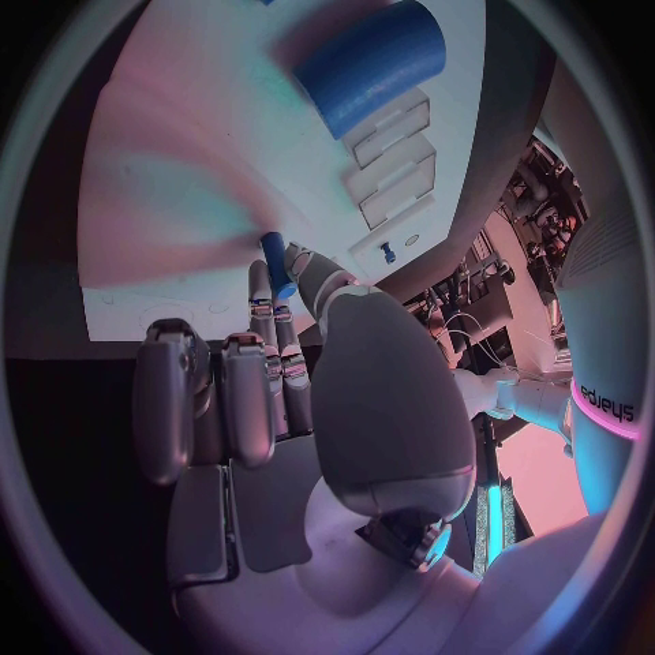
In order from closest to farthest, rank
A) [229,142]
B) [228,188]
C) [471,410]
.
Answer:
[229,142] → [228,188] → [471,410]

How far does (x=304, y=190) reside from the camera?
11.5 cm

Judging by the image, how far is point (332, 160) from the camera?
4.00 inches

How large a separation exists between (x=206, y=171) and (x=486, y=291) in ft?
5.893

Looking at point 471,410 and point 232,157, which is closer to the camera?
point 232,157

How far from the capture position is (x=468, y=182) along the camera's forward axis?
16.1 cm

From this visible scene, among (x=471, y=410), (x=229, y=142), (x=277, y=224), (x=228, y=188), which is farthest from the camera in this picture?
(x=471, y=410)

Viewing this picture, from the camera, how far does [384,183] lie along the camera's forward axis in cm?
11.2

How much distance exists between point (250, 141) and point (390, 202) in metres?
0.111

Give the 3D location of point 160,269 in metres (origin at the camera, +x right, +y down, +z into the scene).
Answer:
(-0.125, -0.035, 0.106)

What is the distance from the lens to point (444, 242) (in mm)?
303

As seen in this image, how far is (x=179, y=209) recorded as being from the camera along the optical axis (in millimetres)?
82

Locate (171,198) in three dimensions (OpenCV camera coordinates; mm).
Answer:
(-86, -58, 73)

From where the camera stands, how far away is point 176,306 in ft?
0.501

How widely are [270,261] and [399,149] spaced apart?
10.7cm

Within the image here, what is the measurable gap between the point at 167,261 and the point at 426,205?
0.812 ft

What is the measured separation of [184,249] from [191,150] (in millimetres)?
63

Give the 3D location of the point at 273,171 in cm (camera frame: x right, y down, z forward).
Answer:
(-3.0, -7.6, 9.4)

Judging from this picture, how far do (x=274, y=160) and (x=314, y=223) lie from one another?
0.207ft

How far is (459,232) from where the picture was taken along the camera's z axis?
0.954 feet

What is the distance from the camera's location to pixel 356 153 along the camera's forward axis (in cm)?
8.9

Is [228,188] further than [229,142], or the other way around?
[228,188]

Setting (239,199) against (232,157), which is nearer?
(232,157)
